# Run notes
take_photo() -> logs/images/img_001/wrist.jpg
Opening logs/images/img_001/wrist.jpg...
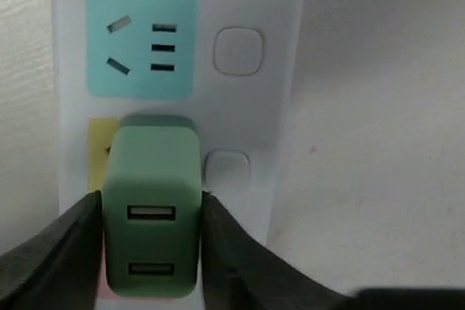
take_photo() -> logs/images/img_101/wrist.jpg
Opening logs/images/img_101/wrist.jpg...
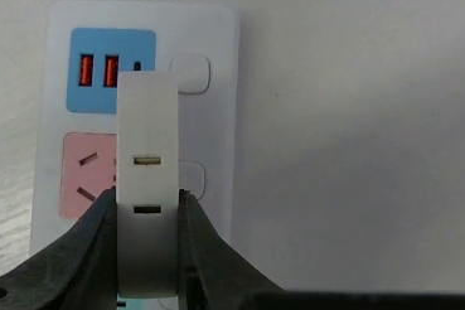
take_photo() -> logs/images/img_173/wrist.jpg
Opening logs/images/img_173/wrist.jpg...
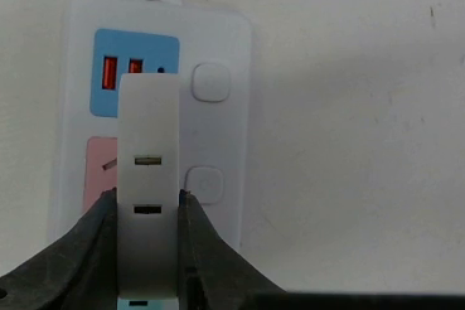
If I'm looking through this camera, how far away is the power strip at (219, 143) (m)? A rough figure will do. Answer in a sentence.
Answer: The power strip at (219, 143) is at a depth of 0.20 m.
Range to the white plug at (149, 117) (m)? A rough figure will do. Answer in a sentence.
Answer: The estimated depth of the white plug at (149, 117) from the camera is 0.13 m.
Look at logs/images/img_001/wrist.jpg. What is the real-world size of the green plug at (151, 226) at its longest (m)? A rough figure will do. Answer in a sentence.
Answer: Physically, the green plug at (151, 226) is about 0.06 m in length.
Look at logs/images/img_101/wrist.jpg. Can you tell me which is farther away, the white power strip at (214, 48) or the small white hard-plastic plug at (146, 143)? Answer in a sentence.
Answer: Given the white power strip at (214, 48) and the small white hard-plastic plug at (146, 143), the farther one from the lens is the white power strip.
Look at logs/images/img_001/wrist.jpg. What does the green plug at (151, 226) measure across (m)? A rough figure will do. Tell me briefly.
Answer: The green plug at (151, 226) measures 0.03 m across.
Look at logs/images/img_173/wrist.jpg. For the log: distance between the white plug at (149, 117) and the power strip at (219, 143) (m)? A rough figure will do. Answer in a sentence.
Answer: The distance separating the white plug at (149, 117) and the power strip at (219, 143) is roughly 0.07 m.
